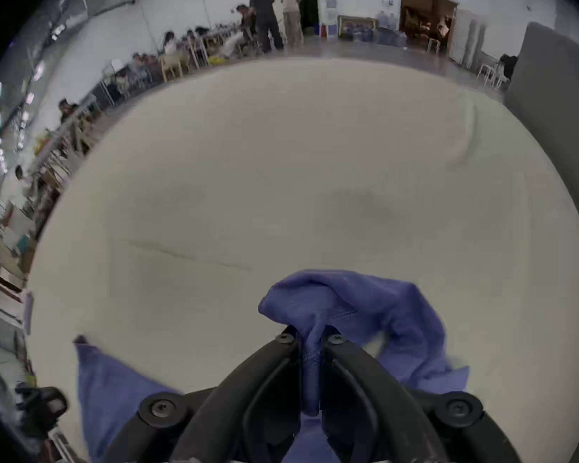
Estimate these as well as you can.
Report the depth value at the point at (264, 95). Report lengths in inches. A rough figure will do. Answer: 18 inches.
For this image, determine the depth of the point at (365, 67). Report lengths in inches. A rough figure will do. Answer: 20 inches.
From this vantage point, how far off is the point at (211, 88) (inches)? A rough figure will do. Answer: 23 inches.
